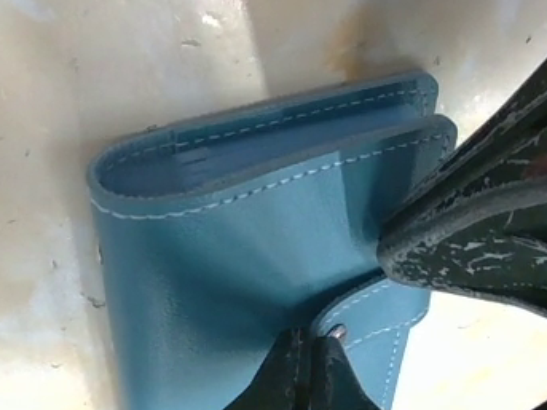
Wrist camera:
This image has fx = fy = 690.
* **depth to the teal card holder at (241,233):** 12.5 cm
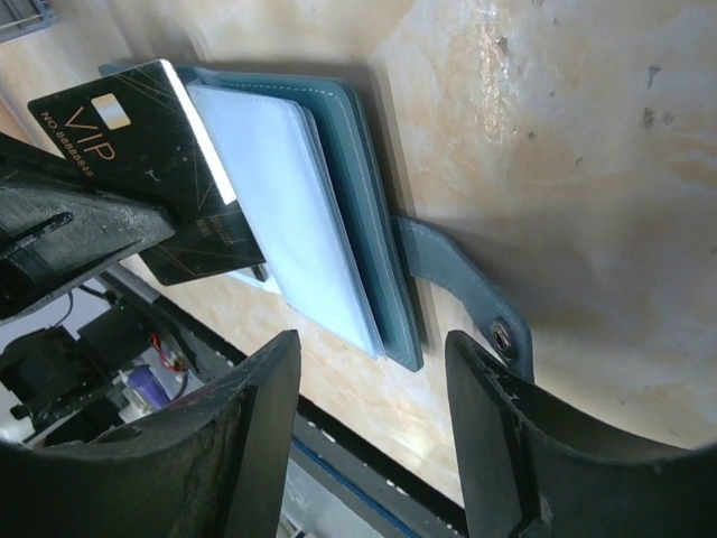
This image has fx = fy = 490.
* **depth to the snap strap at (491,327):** 12.8 cm
